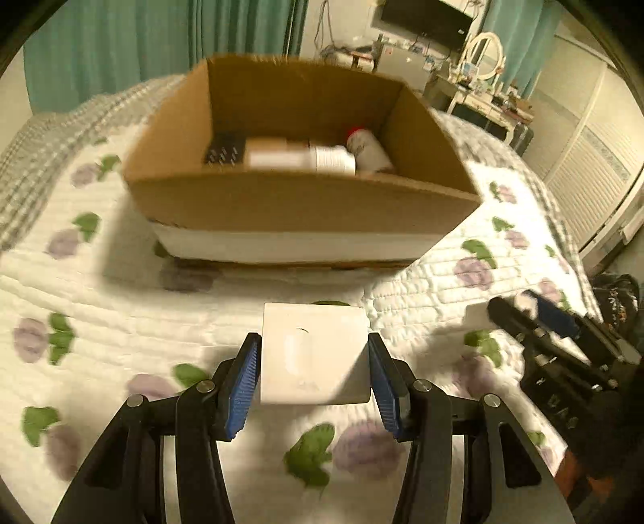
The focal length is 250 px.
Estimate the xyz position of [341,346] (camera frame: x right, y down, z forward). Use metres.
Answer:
(0.013, 0.032, 0.108)

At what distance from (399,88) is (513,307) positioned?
0.785 ft

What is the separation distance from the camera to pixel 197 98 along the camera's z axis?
0.502ft

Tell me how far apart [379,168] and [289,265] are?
141mm

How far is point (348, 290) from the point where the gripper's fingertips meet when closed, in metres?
0.059

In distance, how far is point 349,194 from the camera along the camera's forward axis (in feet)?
0.335

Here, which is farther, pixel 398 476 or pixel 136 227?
pixel 136 227

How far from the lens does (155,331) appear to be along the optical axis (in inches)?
5.59

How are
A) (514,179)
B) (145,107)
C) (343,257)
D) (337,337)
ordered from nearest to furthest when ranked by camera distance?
(337,337) < (343,257) < (145,107) < (514,179)

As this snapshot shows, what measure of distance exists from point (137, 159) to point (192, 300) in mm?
101

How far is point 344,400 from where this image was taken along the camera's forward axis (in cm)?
9.8

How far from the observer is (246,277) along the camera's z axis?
16.8 cm

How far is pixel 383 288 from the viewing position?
18.1 cm

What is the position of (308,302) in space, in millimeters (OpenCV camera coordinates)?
(-2, 18, 169)

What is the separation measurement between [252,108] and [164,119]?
0.478 feet

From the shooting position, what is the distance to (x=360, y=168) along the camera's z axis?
233 mm

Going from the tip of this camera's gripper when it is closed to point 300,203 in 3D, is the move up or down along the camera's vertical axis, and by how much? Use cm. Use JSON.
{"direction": "up", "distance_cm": 6.6}

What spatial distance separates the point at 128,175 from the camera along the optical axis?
7.4 cm

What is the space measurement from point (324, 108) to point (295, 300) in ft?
0.689

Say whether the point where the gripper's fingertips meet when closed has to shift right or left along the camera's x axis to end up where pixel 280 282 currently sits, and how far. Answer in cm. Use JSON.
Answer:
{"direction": "left", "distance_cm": 2.2}

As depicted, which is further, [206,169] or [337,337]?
[337,337]

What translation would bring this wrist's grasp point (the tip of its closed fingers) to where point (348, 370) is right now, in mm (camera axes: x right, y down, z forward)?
(16, 7, -27)

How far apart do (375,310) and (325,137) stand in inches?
8.33

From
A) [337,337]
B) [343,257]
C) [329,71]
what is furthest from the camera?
[329,71]

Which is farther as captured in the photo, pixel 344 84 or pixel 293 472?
pixel 344 84

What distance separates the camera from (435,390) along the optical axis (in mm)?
70

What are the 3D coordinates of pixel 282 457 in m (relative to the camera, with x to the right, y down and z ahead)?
(-0.017, 0.107, 0.117)
